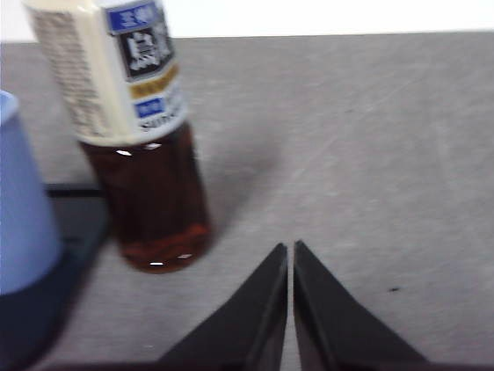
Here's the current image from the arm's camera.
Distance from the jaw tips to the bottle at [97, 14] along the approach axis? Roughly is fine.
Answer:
Along the gripper's pointing direction, the bottle at [97, 14] lies ahead of the fingertips by 8 cm.
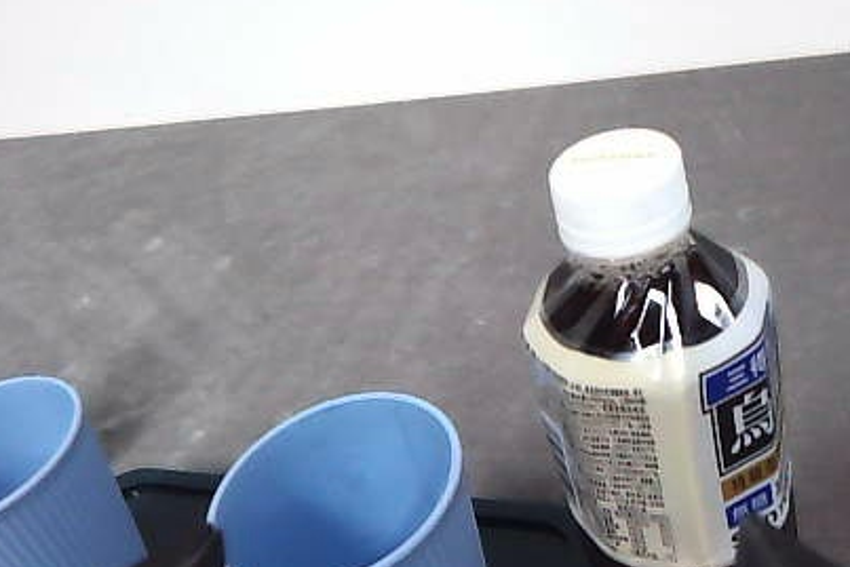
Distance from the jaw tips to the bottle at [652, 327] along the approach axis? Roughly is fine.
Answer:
Along the gripper's pointing direction, the bottle at [652, 327] lies ahead of the fingertips by 9 cm.
